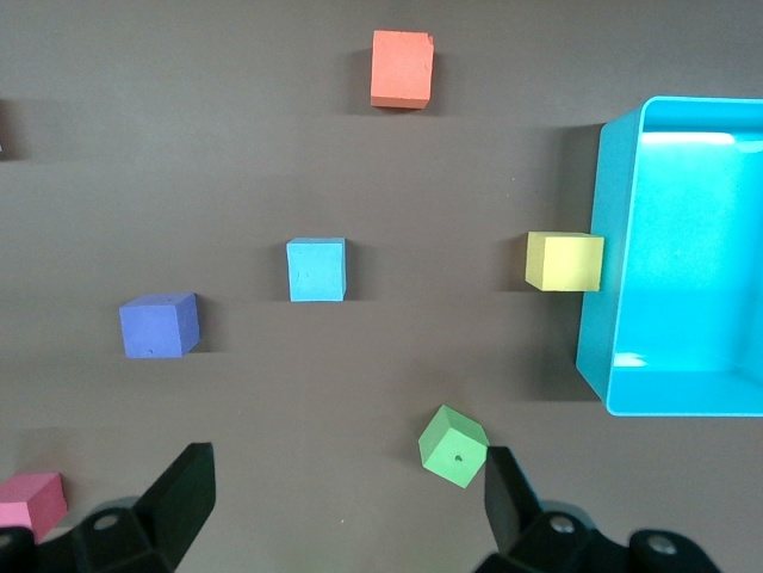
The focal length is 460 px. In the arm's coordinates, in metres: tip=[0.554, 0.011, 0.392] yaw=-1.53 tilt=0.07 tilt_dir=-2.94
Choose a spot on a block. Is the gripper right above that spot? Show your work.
Block: pixel (403, 54)
Spot straight below the gripper: (368, 278)
Error right in the picture ≈ 0.039 m
Error up in the picture ≈ 0.232 m
Picture right, in the arm's axes = (cos(yaw), sin(yaw)) = (cos(-1.53), sin(-1.53)) = (0.041, -0.999)
Picture up, in the arm's axes = (-sin(yaw), cos(yaw)) = (0.999, 0.041)
Move = error right · picture right + error up · picture up = 0.039 · (0.041, -0.999) + 0.232 · (0.999, 0.041) = (0.233, -0.029) m
Goal = tip + move = (0.554, 0.011) + (0.233, -0.029) = (0.787, -0.018) m
Length of the move = √(0.233² + (-0.029)²) = 0.235 m
Lined up (within 0.02 m)? 0.235 ≥ 0.02, so no
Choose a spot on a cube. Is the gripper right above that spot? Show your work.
Cube: pixel (160, 322)
Spot straight below the gripper: (368, 278)
Error right in the picture ≈ -0.228 m
Error up in the picture ≈ -0.036 m
Picture right, in the arm's axes = (cos(yaw), sin(yaw)) = (cos(-1.53), sin(-1.53)) = (0.041, -0.999)
Picture up, in the arm's axes = (-sin(yaw), cos(yaw)) = (0.999, 0.041)
Move = error right · picture right + error up · picture up = -0.228 · (0.041, -0.999) + (-0.036) · (0.999, 0.041) = (-0.045, 0.226) m
Goal = tip + move = (0.554, 0.011) + (-0.045, 0.226) = (0.509, 0.237) m
Length of the move = √((-0.045)² + 0.226²) = 0.230 m
Lined up (within 0.02 m)? 0.230 ≥ 0.02, so no
